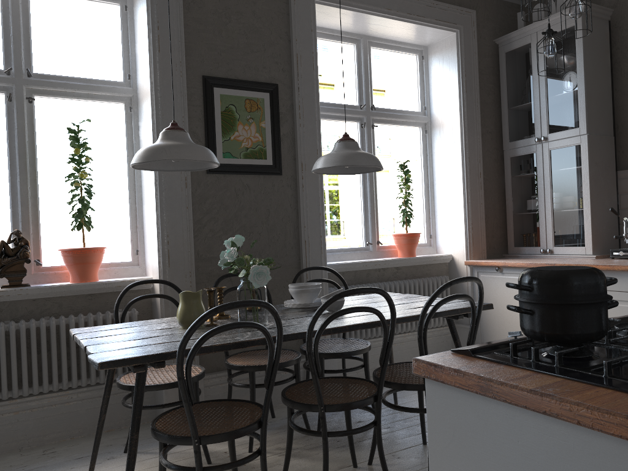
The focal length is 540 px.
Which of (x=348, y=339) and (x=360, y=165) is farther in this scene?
(x=348, y=339)

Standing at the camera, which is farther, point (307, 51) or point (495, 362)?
point (307, 51)

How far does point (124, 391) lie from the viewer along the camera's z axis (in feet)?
10.9

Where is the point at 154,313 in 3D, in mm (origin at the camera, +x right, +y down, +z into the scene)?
(-1137, 487, 3381)

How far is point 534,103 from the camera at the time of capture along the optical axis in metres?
4.43

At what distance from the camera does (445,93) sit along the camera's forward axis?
4.68m

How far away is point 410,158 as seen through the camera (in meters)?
9.33

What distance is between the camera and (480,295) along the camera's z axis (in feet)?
8.15

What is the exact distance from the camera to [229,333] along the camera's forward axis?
2.28 m

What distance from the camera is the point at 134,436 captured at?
6.52ft

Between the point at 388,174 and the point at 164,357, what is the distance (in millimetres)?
7416

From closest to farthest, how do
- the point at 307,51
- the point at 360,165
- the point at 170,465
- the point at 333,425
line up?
the point at 170,465, the point at 360,165, the point at 333,425, the point at 307,51

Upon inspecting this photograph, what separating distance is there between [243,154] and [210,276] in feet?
2.67

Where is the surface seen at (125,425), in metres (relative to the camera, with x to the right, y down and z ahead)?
(-1.29, 1.16, 3.32)

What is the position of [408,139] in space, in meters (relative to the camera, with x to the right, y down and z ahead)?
(1.21, -1.64, 9.31)

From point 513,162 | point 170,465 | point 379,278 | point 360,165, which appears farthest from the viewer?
point 513,162

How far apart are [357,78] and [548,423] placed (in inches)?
156

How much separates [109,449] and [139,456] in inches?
9.2

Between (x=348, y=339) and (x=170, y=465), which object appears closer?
(x=170, y=465)

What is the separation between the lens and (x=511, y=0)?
4.90 meters

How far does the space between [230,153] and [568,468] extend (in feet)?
9.79

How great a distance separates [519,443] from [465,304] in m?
1.93

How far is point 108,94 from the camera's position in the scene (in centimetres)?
348
